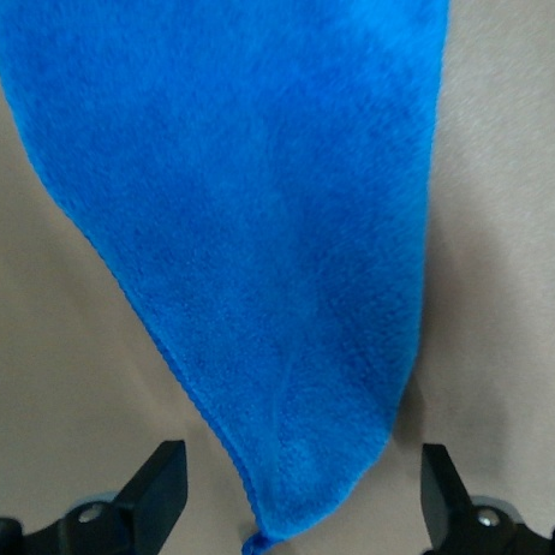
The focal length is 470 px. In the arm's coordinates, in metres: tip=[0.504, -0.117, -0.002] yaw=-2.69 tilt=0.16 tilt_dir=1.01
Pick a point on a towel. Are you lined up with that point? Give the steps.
Towel: at (234, 149)
Spot straight below the gripper: (307, 459)
Error right in the picture ≈ -0.020 m
Error up in the picture ≈ 0.105 m
Picture right, in the arm's axes = (cos(yaw), sin(yaw)) = (cos(-2.69), sin(-2.69)) = (-0.900, -0.436)
Picture up, in the arm's axes = (-sin(yaw), cos(yaw)) = (0.436, -0.900)
Move = error right × picture right + error up × picture up = -0.020 × (-0.900, -0.436) + 0.105 × (0.436, -0.900) = (0.064, -0.086) m
Target = tip + move = (0.504, -0.117) + (0.064, -0.086) = (0.568, -0.203) m
Length of the move = √(0.064² + (-0.086)²) = 0.107 m
Lined up (within 0.02 m)? 0.107 ≥ 0.02, so no
